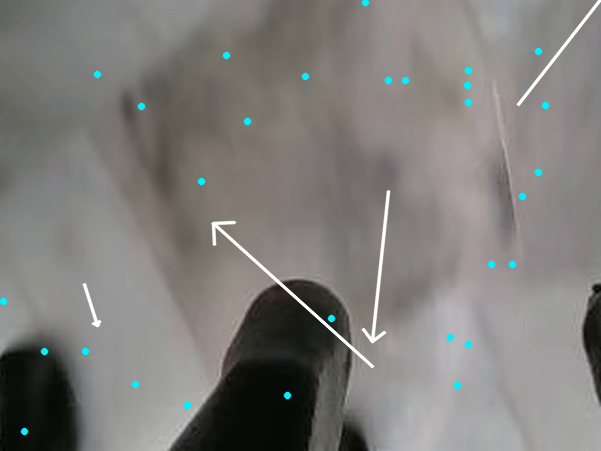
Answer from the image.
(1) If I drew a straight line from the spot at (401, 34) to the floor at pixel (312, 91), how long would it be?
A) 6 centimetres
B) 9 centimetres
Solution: B
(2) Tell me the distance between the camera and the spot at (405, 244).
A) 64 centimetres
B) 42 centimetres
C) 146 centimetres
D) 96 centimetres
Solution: A
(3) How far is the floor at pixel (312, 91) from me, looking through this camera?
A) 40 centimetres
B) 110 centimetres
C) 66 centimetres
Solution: C
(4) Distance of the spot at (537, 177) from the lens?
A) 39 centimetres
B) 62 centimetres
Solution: B
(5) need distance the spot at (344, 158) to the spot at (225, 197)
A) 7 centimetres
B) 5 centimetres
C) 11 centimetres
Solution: C
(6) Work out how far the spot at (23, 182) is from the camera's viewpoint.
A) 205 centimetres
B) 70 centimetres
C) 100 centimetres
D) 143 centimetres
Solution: B
